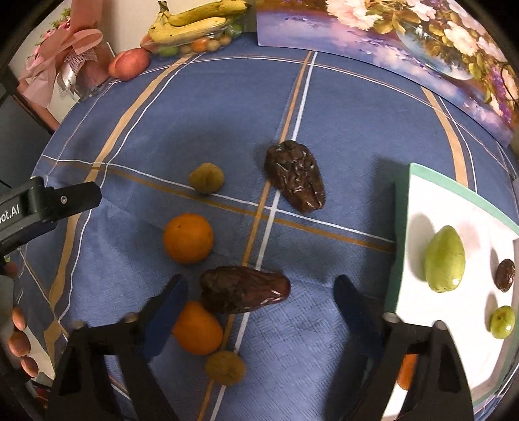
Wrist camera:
**Question:** Along whichever side is longest, how long is the dark wrinkled fruit @ 231,290, in m?
**Answer:** roughly 0.054 meters

**Question:** Give me the range from the camera to the dark wrinkled fruit @ 231,290. (in m)
**Answer:** roughly 0.107 meters

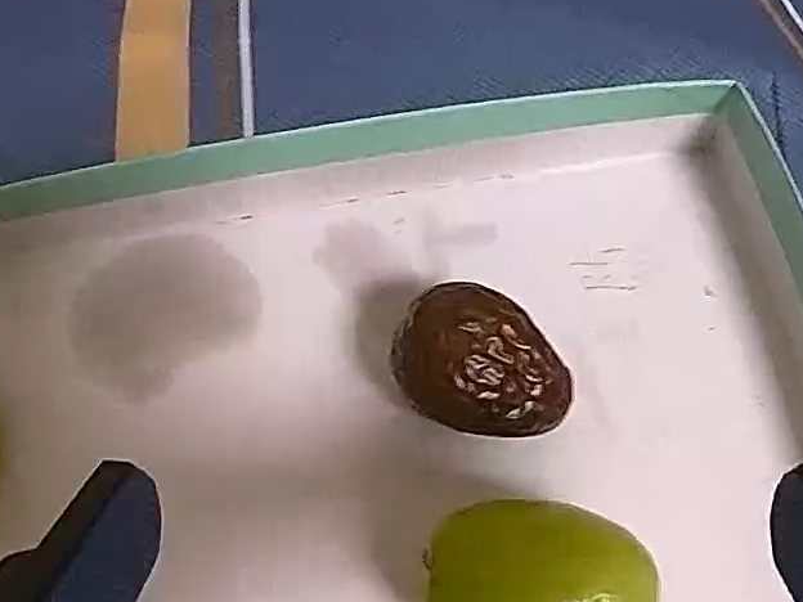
**Question:** Give me the range from the camera to the dark wrinkled fruit @ 474,363. (in m)
**Answer:** roughly 0.183 meters

